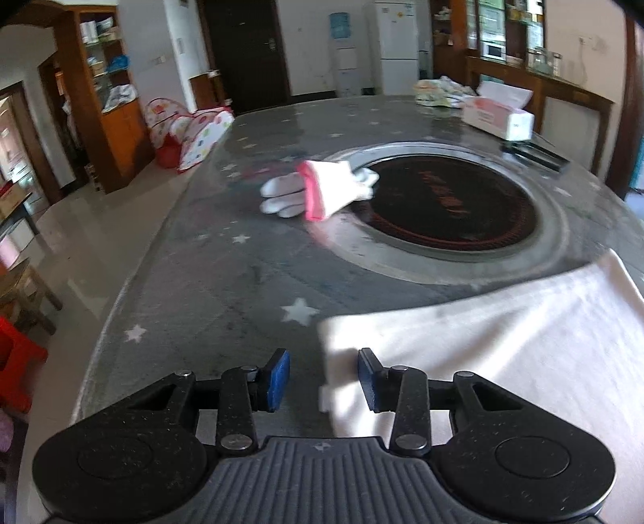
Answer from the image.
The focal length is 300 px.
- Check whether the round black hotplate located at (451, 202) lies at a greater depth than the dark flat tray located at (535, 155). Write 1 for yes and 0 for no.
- 0
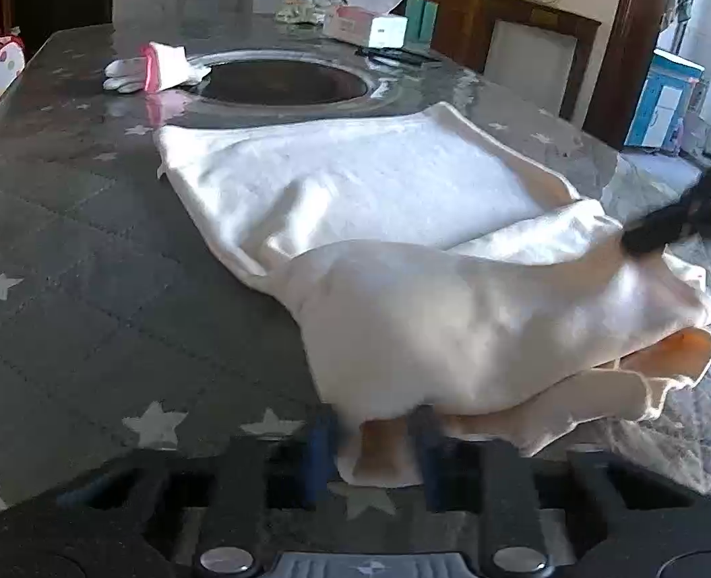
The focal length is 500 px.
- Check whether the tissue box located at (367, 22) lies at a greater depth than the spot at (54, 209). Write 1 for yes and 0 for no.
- 1
